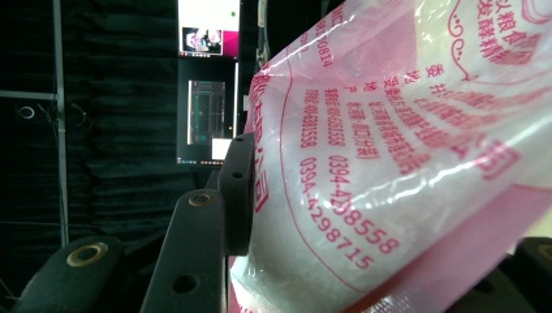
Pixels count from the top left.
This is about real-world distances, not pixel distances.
distance the spot at pixel (x=193, y=60) to the spot at pixel (x=70, y=167) - 1.3 m
distance the spot at pixel (x=212, y=97) to the spot at pixel (x=38, y=238) - 1.9 m
distance the spot at pixel (x=162, y=111) to the spot at pixel (x=21, y=134) - 1.1 m
the spot at pixel (x=212, y=97) distance from lens - 1.6 m
closer: the spot at pixel (x=70, y=167) or the spot at pixel (x=193, y=60) - the spot at pixel (x=193, y=60)
the spot at pixel (x=38, y=238) camera range - 2.2 m
